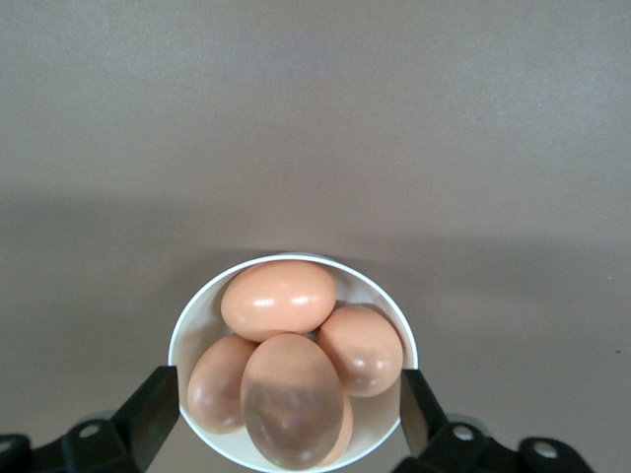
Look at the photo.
**What's the fingertip-to-target distance if the target is the orange-brown egg located at (274, 298)?**
Approximately 4 cm.

**Along the gripper's pointing direction, would the bowl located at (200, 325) lie beyond a 7 cm advance?**
No.

**How far is the bowl displaced sideways from the gripper fingers?**
5 cm left.

